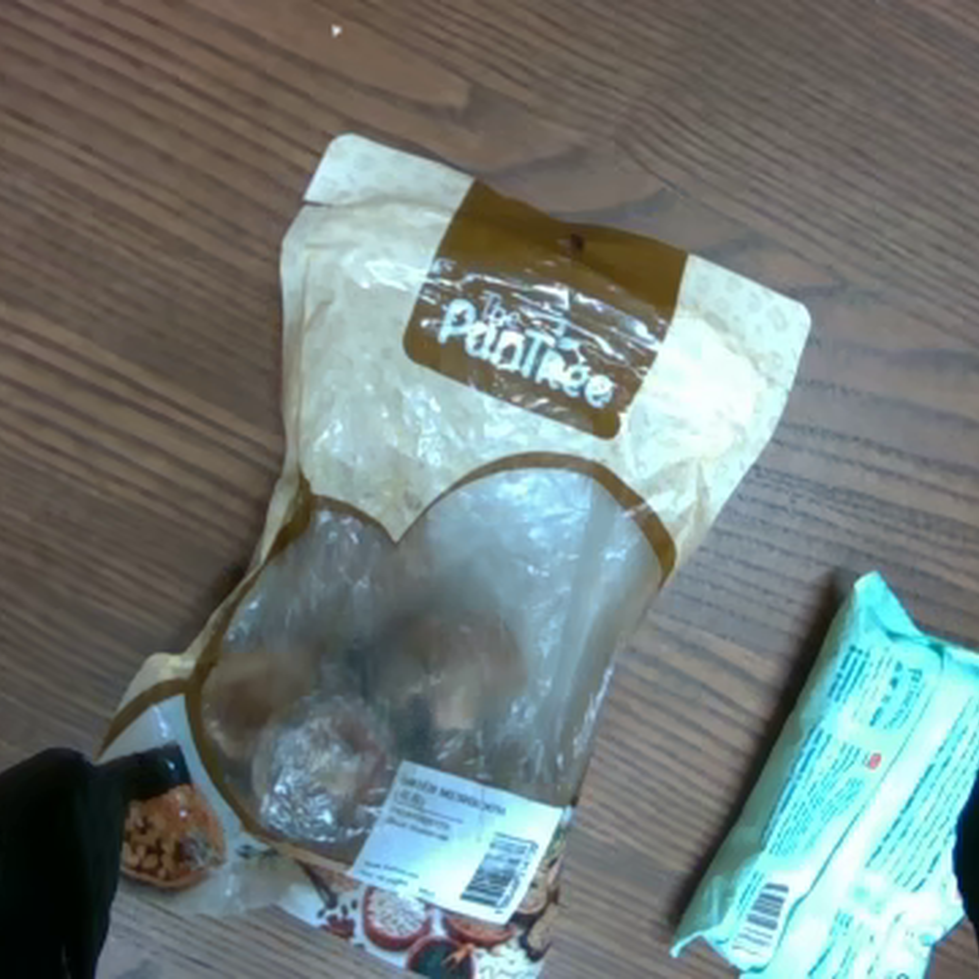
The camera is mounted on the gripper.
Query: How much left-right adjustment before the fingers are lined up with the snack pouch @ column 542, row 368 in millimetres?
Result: right 4 mm
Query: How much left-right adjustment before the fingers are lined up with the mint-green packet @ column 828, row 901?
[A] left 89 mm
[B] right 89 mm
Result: B
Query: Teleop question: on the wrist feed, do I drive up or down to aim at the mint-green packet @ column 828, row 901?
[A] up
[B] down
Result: B
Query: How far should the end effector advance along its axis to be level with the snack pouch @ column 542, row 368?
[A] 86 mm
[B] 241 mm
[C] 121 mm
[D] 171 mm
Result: D
